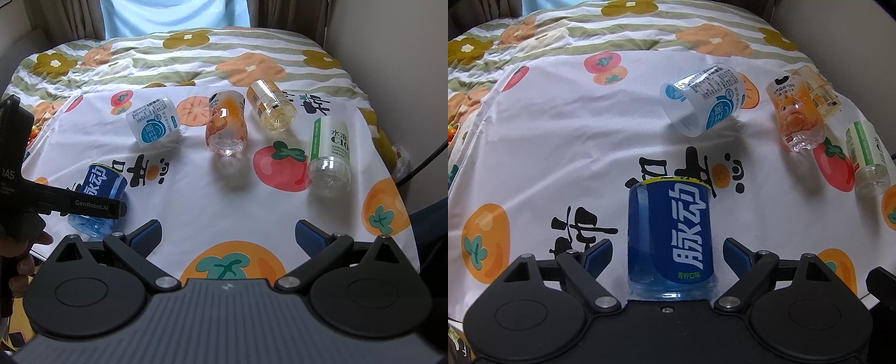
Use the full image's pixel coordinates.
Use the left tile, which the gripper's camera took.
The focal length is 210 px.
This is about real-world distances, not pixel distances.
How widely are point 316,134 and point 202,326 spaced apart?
28.6 cm

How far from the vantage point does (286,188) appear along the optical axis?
0.932 feet

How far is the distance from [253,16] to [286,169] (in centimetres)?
140.4

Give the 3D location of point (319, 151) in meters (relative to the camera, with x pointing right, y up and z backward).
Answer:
(0.121, 0.026, -0.253)

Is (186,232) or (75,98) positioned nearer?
(186,232)

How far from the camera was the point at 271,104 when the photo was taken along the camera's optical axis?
301 mm

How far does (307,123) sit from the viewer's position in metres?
0.355

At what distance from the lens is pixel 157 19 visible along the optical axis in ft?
3.950

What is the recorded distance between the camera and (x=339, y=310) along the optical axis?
0.129 ft

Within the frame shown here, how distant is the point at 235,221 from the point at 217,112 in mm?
151

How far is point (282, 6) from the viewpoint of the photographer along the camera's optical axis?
1.043 m

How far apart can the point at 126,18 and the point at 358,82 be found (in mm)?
1666

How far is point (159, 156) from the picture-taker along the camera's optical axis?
0.316m

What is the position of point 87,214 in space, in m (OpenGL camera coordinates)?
(-0.120, -0.037, -0.149)

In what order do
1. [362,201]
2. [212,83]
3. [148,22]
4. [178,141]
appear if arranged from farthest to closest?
[148,22], [212,83], [178,141], [362,201]

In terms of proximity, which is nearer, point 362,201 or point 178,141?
point 362,201

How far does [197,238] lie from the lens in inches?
9.72
